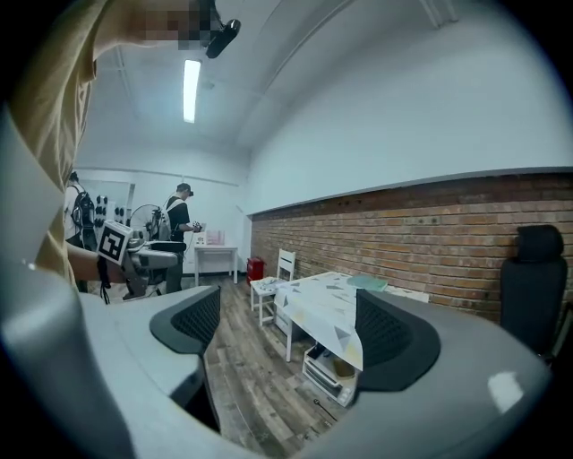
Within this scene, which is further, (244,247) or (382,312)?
(244,247)

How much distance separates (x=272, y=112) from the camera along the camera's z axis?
194.6 cm

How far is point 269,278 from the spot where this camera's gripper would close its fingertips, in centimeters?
178.1

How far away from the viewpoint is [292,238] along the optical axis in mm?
1755

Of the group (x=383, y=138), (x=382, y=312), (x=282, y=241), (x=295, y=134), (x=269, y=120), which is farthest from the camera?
(x=269, y=120)

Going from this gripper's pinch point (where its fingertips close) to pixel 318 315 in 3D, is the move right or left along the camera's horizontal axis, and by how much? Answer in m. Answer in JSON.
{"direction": "right", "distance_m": 0.135}

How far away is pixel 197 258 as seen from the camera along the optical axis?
241.2 centimetres

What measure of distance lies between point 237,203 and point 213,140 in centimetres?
162.8

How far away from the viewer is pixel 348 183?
37.57 inches

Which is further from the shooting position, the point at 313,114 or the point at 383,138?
the point at 313,114

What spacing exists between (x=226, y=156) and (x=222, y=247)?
6.786 ft

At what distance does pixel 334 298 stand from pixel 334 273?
0.47 metres

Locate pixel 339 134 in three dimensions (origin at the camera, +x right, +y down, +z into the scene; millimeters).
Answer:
(447, -785, 1016)

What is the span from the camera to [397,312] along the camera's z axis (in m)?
0.04

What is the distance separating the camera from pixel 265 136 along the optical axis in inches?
96.08

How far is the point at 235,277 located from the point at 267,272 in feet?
2.45

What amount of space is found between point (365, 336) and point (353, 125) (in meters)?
1.30

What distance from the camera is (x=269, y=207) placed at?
204.1 cm

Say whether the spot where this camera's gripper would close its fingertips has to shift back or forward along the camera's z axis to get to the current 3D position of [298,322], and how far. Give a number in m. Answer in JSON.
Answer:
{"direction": "forward", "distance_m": 0.479}

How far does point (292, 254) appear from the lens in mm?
1588

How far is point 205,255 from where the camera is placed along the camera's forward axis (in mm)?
2511

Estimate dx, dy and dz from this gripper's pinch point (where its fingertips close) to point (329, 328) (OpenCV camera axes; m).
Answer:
(0.171, 0.368, 0.338)

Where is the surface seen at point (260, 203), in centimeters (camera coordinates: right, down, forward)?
(-51.3, -34.4, 234.3)

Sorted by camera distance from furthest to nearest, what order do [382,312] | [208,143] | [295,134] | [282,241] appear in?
[208,143] → [282,241] → [295,134] → [382,312]

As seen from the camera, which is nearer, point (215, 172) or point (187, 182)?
point (187, 182)

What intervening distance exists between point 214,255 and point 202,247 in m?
0.43

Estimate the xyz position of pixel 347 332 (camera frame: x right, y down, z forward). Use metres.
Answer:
(0.214, 0.396, 0.386)
